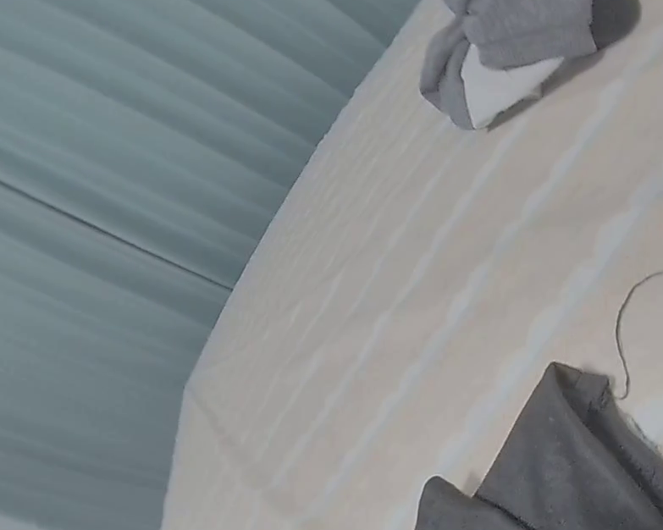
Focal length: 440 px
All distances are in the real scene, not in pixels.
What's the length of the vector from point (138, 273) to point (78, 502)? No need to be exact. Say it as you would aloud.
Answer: one hundred thirty-three centimetres
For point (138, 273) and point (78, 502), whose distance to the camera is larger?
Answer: point (78, 502)
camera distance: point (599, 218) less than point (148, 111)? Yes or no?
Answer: yes
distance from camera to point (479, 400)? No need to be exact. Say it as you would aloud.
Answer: twenty-two centimetres
